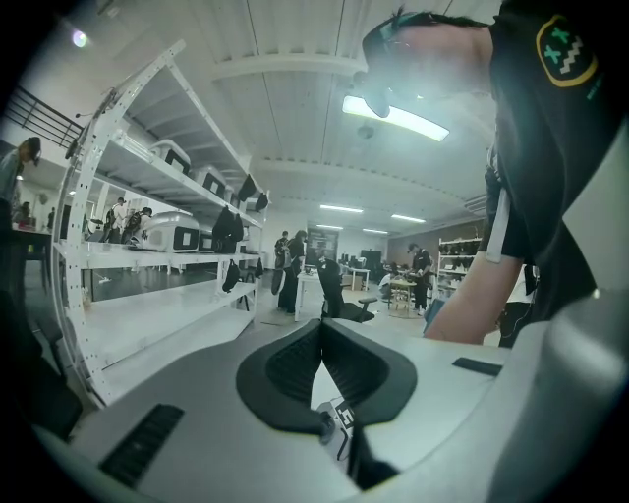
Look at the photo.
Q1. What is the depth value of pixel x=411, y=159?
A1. 200.4 centimetres

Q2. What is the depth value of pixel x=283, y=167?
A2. 258.8 centimetres

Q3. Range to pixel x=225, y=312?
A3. 180.9 centimetres

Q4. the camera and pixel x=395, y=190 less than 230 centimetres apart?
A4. nope

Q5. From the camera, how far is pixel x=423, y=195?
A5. 294.6 centimetres

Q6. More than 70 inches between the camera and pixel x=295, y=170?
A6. yep

